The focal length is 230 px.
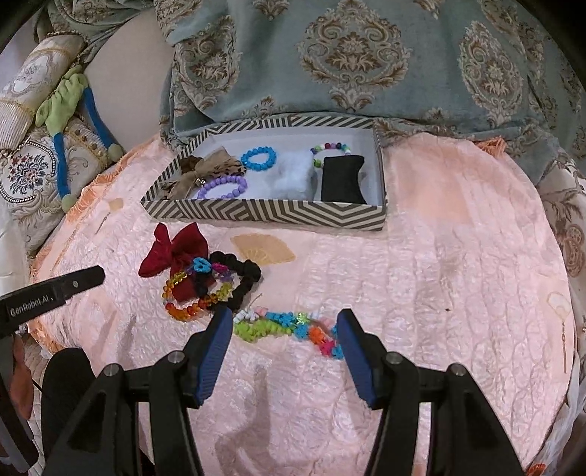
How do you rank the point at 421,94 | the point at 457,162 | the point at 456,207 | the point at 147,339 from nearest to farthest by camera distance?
1. the point at 147,339
2. the point at 456,207
3. the point at 457,162
4. the point at 421,94

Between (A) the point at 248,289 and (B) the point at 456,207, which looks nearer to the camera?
(A) the point at 248,289

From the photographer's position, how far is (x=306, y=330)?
0.16m

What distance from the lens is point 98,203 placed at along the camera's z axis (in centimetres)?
38.8

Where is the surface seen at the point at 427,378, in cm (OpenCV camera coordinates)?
(5.0, 5.0, 6.2)

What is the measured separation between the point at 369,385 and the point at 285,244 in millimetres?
179

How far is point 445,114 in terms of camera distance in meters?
0.31

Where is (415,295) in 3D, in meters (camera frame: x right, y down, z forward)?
(0.107, 0.048, 0.175)

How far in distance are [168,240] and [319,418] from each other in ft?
0.75

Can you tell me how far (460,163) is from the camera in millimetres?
279

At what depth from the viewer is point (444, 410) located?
0.05 metres

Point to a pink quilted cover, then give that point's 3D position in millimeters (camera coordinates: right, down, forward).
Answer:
(443, 259), at (149, 19, 192)

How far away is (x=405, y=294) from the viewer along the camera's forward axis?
0.18m

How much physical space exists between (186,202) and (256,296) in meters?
0.15

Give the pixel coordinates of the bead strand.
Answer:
(282, 327)

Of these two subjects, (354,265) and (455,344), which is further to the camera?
(354,265)

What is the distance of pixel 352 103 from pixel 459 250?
30.9cm

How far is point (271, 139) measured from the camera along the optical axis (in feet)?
1.25

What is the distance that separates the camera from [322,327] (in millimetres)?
166

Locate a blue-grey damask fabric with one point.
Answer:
(368, 53)
